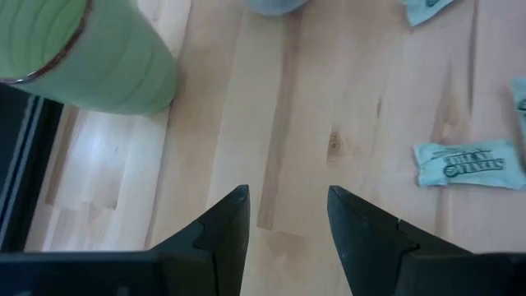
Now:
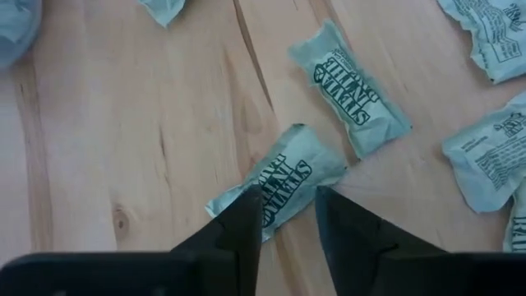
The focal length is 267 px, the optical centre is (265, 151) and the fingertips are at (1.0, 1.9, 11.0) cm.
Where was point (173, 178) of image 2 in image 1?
[380, 130]
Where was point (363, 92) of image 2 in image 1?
out of view
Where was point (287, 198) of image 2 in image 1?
[476, 170]
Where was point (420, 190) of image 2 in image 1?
out of view
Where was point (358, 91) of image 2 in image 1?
out of view
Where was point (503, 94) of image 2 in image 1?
out of view
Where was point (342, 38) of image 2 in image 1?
out of view
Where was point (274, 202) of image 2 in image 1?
[465, 167]
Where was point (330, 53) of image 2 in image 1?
out of view
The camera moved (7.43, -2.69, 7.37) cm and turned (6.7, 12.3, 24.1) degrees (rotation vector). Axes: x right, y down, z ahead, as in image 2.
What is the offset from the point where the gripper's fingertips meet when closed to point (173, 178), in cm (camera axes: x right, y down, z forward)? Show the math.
Same point in image 1: (380, 130)
Lens distortion: small
Without the rotation = (380, 130) rotated by (-6.7, -12.3, -24.1) degrees = (307, 130)
Disparity in x = 307 - 173 = 134 px
Pixels from centre = 307 - 265 = 42 px
Depth = (focal length * move right - pixels from centre * move ahead) / disparity = (267 * 7.43 - 42 * 7.37) / 134 = (1983.81 - 309.54) / 134 = 1674.27 / 134 = 12.5 cm
Right of the camera = (x - centre x) * depth / focal length = (173 - 265) * 12.5 / 267 = -4.3 cm
Down from the camera = (y - centre y) * depth / focal length = (178 - 151) * 12.5 / 267 = 1.3 cm
Offset = (right, down, depth) - fingertips = (-4.3, 1.3, 12.5) - (1.0, 1.9, 11.0) = (-5.3, -0.6, 1.5) cm
If I closed now, would that point be between the fingertips? no
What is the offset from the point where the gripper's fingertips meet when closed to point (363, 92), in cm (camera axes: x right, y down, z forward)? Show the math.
Same point in image 1: out of view, so can't triangulate
Depth by eye: about 10.9 cm
Right of the camera = (x - centre x) * depth / focal length = (363 - 265) * 10.9 / 267 = 4.0 cm
Down from the camera = (y - centre y) * depth / focal length = (92 - 151) * 10.9 / 267 = -2.4 cm
Offset = (right, down, depth) - fingertips = (4.0, -2.4, 10.9) - (1.0, 1.9, 11.0) = (3.0, -4.3, -0.1) cm
If I closed now, would that point be between the fingertips? no
